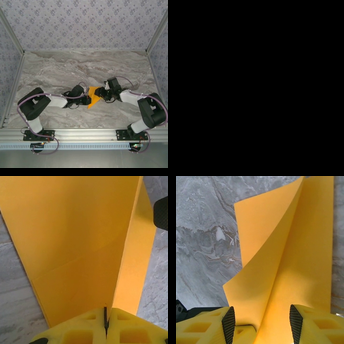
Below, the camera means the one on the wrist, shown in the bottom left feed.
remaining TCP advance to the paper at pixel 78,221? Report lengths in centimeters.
2.8 centimetres

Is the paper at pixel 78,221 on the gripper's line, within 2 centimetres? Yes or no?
no

